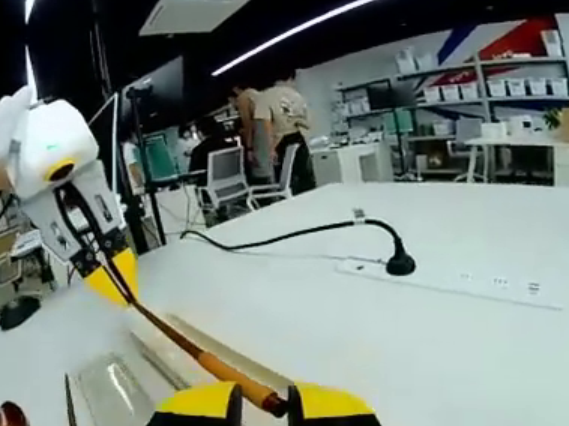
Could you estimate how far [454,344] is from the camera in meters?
0.216

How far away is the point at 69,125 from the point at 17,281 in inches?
133.72

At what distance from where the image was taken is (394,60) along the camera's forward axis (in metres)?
4.584

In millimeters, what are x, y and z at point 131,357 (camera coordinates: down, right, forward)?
(146, -156, 272)

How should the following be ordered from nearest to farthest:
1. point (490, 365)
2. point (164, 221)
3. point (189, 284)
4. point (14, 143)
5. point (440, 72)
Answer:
1. point (14, 143)
2. point (490, 365)
3. point (189, 284)
4. point (164, 221)
5. point (440, 72)

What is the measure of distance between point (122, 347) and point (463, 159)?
15.659ft

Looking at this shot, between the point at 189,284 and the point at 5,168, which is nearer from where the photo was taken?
the point at 5,168

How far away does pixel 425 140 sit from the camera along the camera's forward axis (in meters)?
4.466

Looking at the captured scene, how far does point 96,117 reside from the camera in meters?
0.673

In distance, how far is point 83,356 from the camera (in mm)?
280

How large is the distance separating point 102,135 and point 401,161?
11.999 ft

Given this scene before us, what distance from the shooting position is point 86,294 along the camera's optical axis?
47.0cm

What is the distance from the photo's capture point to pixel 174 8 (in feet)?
8.091

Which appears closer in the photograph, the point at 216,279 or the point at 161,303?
the point at 161,303

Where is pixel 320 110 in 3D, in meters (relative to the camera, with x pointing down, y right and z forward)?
(-1.962, 0.695, 5.799)

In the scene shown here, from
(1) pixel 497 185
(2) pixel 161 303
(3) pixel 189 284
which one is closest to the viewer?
(2) pixel 161 303

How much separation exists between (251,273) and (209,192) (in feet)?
7.927

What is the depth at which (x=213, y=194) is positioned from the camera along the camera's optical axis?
2.801 m

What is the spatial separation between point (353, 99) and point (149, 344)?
555.7cm

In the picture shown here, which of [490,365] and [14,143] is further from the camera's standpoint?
[490,365]

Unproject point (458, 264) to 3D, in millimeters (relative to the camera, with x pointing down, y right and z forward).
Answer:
(60, 218, 349)

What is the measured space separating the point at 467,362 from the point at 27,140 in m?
0.354

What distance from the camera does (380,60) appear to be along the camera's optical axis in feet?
15.520
